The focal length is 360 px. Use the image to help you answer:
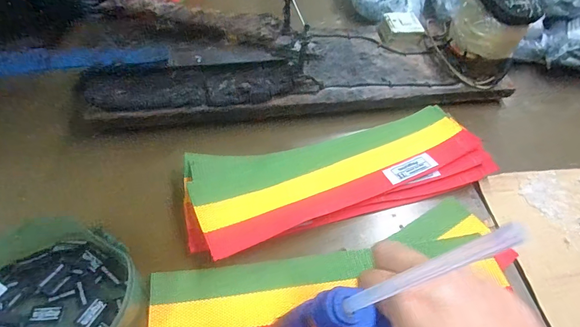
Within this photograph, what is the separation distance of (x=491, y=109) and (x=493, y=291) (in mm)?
355

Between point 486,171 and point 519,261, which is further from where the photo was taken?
point 486,171

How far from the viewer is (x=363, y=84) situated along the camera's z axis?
438 mm

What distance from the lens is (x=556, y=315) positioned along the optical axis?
0.31 metres

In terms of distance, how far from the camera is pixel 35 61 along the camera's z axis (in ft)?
1.33

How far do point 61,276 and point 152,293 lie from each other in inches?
3.10

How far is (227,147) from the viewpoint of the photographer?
1.306 ft

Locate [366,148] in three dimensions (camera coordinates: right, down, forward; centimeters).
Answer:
(8.4, -1.6, 39.7)

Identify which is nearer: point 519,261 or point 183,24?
point 519,261

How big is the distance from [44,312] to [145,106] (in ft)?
0.70

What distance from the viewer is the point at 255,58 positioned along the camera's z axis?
40.4cm

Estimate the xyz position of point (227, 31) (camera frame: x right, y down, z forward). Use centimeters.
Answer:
(-7.2, -15.1, 40.9)

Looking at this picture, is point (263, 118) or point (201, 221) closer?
point (201, 221)

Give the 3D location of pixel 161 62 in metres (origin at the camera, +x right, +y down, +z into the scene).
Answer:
(-0.141, -0.111, 0.394)

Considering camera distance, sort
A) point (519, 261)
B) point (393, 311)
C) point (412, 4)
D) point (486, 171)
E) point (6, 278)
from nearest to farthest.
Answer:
point (393, 311)
point (6, 278)
point (519, 261)
point (486, 171)
point (412, 4)

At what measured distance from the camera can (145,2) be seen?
0.44 m

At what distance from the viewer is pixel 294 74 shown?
41.2 cm

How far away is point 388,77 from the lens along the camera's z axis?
0.45 meters

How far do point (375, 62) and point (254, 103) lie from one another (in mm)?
180

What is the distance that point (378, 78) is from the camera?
1.461 feet

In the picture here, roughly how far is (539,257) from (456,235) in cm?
7.9

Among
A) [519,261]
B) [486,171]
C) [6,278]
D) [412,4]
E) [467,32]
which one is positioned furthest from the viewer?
[412,4]

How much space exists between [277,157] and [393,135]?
0.13 meters
